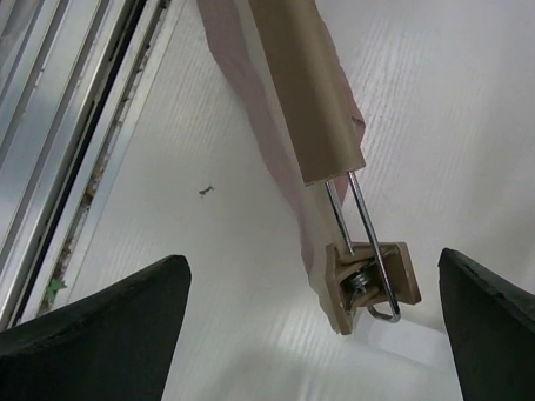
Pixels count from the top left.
### Current distance from fingertips to the pink fabric located at (218, 9)? Give it in cm. Round it.
30 cm

